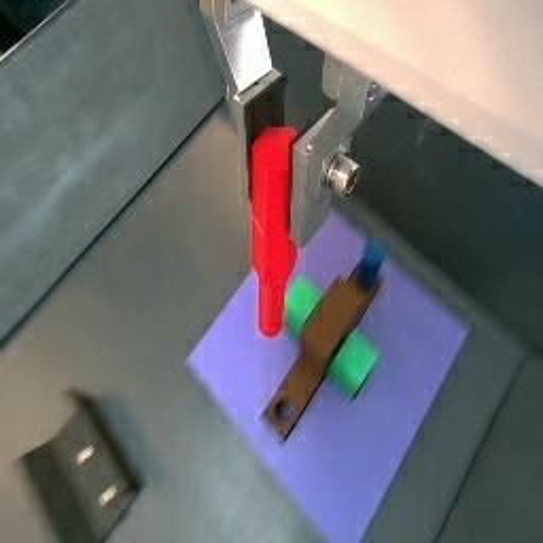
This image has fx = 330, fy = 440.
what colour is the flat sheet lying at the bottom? purple
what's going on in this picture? a metal gripper is holding a red peg-like piece above a purple sheet with green, brown and blue parts on it, inside a grey bin.
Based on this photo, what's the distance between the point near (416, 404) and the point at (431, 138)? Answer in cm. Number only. 22.1
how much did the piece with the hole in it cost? can't tell from the photo
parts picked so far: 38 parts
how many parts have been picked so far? 38 parts have been picked so far.
